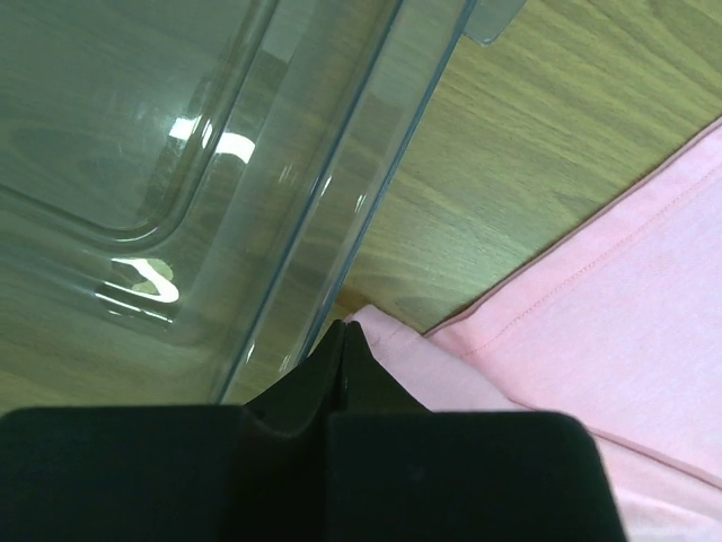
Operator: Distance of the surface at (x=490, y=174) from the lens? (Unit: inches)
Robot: The camera is 7.9 in from the surface at (x=490, y=174).
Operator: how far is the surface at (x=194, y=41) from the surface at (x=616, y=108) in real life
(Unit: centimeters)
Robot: Somewhere around 18.7 cm.
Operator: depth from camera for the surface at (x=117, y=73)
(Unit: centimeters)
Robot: Roughly 17.5 cm from the viewpoint.
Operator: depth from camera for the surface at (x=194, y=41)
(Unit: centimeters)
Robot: Close to 17.6 cm.
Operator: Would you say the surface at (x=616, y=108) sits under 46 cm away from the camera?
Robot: Yes
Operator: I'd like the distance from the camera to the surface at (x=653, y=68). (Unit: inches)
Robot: Roughly 7.8 in from the viewpoint.
